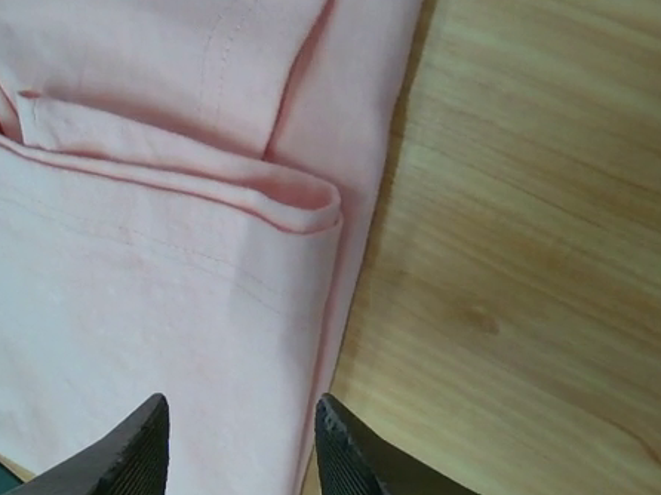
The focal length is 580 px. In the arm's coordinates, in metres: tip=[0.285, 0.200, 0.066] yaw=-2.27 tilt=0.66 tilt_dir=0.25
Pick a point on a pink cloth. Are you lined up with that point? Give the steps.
Pink cloth: pixel (129, 166)
Spot straight below the gripper: (298, 358)
Offset right in the picture ≈ -0.059 m
Offset up in the picture ≈ 0.050 m
Picture right, in the arm's axes = (cos(yaw), sin(yaw)) = (cos(-2.27), sin(-2.27)) = (-0.644, -0.765)
Picture up, in the arm's axes = (-sin(yaw), cos(yaw)) = (0.765, -0.644)
Move = offset right × picture right + offset up × picture up = -0.059 × (-0.644, -0.765) + 0.050 × (0.765, -0.644) = (0.076, 0.013) m
Target = tip + move = (0.285, 0.200) + (0.076, 0.013) = (0.361, 0.213) m
Length of the move = √(0.076² + 0.013²) = 0.077 m
Lined up (within 0.02 m)? 0.077 ≥ 0.02, so no
